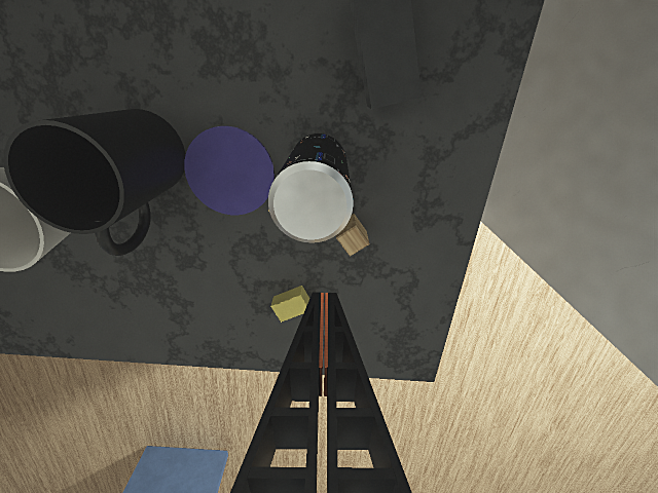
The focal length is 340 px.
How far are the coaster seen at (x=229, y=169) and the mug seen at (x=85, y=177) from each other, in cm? 12.1
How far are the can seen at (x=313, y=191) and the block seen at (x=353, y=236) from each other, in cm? 12.7
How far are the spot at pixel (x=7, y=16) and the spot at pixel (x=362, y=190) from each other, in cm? 33.3
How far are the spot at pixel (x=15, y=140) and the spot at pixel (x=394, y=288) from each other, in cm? 34.6
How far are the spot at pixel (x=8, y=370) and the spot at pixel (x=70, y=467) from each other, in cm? 66.8
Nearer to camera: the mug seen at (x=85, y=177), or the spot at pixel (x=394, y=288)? mug seen at (x=85, y=177)
